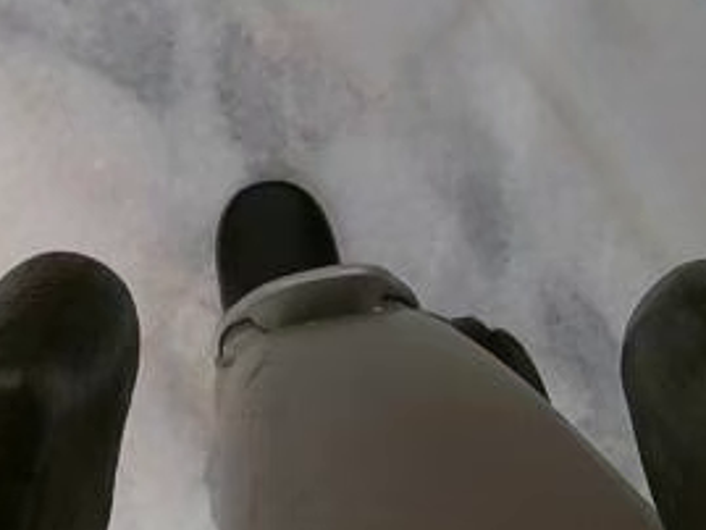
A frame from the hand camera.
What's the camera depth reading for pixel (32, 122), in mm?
602
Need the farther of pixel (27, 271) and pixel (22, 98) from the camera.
pixel (22, 98)
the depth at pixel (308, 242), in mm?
586
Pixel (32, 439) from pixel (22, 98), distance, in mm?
566
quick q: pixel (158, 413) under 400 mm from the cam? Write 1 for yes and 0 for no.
0
